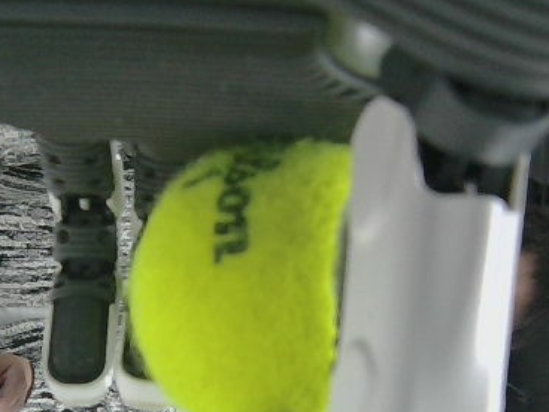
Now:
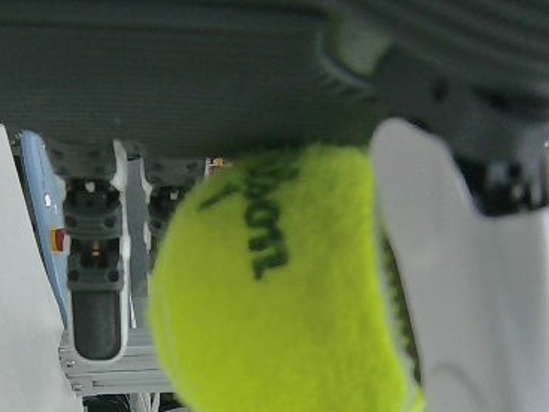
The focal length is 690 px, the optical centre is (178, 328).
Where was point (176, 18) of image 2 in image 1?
on the gripper
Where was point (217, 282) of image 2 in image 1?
moved
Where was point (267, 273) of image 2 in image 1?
moved
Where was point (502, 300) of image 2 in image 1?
moved
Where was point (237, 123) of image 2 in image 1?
on the gripper
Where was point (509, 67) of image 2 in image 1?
on the gripper
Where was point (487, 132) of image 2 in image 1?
on the gripper
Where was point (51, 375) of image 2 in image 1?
out of view
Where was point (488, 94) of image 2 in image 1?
on the gripper
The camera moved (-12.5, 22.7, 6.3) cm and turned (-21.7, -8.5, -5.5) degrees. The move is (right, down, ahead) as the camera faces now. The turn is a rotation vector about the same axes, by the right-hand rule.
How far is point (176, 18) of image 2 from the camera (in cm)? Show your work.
In image 1: it moves with the camera, so can't triangulate
Depth by eye: about 7.5 cm
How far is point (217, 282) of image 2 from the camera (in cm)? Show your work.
In image 1: it moved, so can't triangulate
Depth by eye: about 10.8 cm
